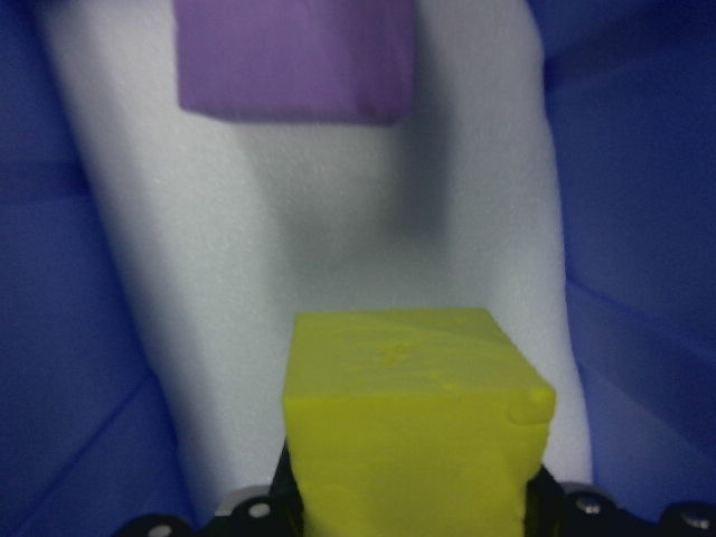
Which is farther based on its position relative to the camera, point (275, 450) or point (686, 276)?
point (275, 450)

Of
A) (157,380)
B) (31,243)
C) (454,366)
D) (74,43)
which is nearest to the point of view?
(454,366)

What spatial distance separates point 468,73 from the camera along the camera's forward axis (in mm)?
198

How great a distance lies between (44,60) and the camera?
18.1 centimetres

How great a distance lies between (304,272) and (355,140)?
0.185 ft

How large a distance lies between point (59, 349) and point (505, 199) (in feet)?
0.550

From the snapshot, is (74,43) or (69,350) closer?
(69,350)

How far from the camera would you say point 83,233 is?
0.185 metres

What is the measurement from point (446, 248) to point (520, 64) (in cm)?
7.6

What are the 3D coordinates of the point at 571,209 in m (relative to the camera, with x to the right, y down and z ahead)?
(0.079, -0.022, 0.196)

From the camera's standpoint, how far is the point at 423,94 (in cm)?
19.9

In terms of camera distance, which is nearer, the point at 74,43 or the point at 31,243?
the point at 31,243

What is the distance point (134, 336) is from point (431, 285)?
0.121 metres

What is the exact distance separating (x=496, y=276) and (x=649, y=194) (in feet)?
0.251

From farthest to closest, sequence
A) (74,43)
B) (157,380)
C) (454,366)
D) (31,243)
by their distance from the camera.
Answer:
(157,380), (74,43), (31,243), (454,366)

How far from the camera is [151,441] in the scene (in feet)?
0.659

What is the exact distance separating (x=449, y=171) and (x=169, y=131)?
0.109 m

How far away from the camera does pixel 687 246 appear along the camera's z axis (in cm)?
13.7

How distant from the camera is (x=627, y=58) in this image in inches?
5.71

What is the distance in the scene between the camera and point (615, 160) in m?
0.161

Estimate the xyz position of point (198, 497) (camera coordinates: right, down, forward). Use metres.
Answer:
(-0.072, 0.100, 0.227)

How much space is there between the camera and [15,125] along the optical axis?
15.8 cm

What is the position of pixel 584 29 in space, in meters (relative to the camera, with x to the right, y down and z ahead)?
(0.069, -0.075, 0.161)
